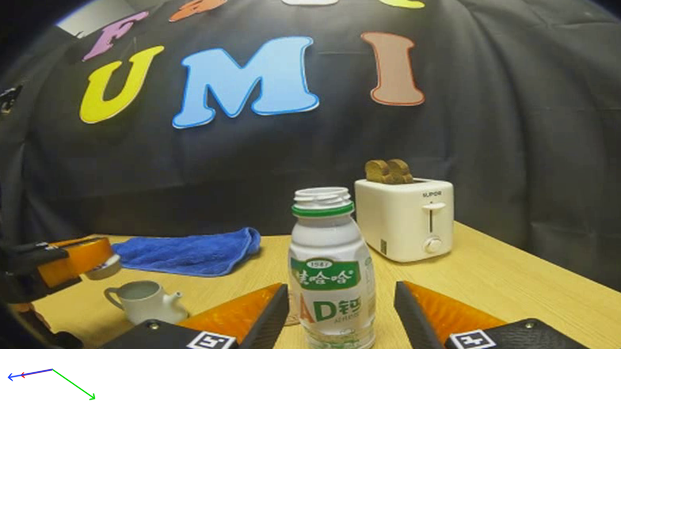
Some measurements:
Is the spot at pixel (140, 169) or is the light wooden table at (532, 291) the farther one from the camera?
The spot at pixel (140, 169).
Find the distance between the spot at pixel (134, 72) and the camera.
58.4 cm.
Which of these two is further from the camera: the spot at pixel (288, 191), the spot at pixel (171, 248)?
The spot at pixel (288, 191).
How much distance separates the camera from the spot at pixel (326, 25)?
57.6 cm.
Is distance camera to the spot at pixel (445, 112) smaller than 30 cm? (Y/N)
N.
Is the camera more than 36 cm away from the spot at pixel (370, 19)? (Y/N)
Y.
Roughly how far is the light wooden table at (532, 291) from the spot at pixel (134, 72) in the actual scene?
102.2 cm.
